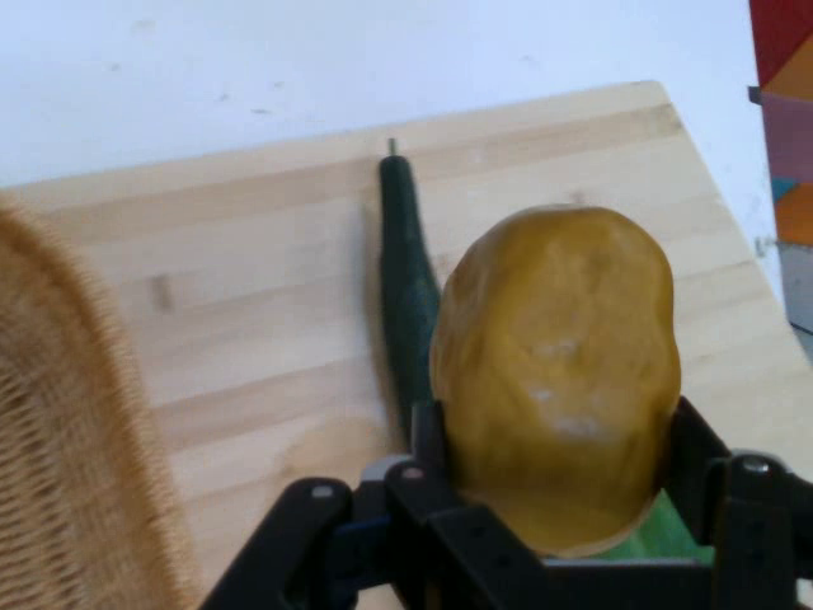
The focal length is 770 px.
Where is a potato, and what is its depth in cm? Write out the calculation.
Position in the image: (558, 374)
Opposite edges: (443, 410), (680, 377)
Size in the image = sqrt((680 - 443)**2 + (410 - 377)**2) = 239 px
True size ~ 5.2 cm
Distance = focal length * true size / size in the image = 770 * 5.2 / 239 = 16.8 cm
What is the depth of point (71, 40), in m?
0.467
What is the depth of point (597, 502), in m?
0.160
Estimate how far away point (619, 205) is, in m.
0.474
